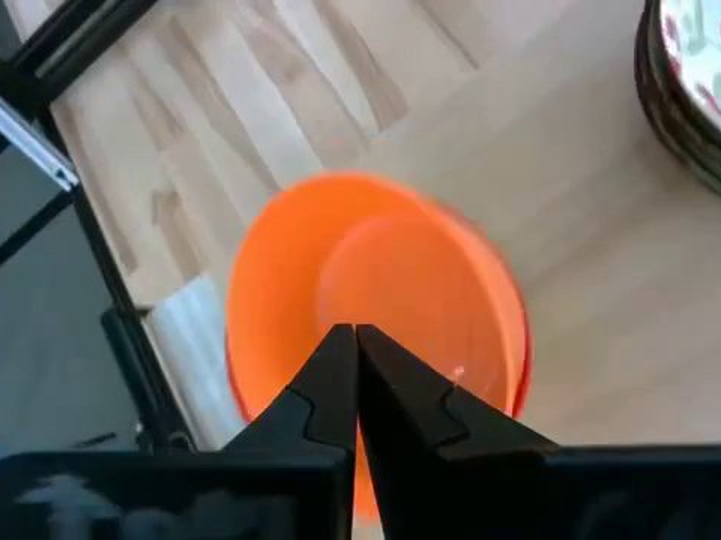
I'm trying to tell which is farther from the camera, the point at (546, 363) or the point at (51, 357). point at (51, 357)
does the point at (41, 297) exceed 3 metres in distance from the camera no
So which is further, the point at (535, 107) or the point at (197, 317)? point at (197, 317)
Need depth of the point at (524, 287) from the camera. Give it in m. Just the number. 0.225
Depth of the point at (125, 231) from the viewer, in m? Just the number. 0.475
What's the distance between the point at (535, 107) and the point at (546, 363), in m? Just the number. 0.116
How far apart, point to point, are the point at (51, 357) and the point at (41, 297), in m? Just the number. 0.221
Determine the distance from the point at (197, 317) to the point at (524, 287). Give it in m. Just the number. 0.173
